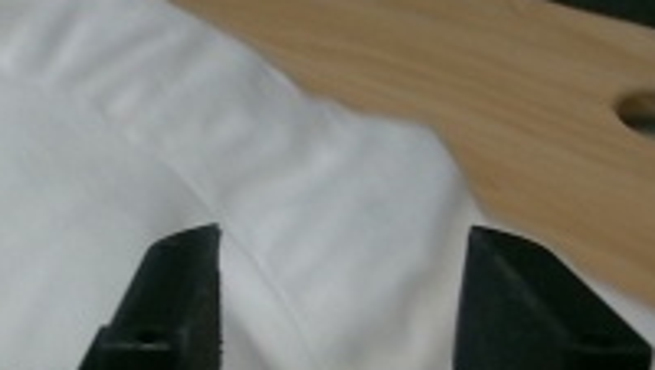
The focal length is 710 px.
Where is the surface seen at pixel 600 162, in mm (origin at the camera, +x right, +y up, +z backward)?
(128, 10, -349)

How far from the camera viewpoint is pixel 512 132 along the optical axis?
368 mm

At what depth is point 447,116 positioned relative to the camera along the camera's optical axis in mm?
379

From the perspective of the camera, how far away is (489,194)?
32.9 centimetres

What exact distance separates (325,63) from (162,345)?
14.34 inches

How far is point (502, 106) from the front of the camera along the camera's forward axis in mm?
386

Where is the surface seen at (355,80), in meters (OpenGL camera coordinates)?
(0.015, 0.058, -0.410)

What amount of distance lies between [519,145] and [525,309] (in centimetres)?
28.7

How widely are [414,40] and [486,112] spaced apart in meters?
0.085

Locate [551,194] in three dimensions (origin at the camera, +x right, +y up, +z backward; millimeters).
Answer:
(100, -5, -330)

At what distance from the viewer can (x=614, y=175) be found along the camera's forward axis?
1.119 feet

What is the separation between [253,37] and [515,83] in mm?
160

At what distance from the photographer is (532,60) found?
424 mm

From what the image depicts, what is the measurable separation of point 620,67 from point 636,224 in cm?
13.4

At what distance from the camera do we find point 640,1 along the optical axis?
182.8cm

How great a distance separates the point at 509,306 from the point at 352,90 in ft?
1.056

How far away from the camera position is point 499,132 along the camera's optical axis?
36.8cm

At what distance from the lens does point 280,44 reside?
1.452 ft
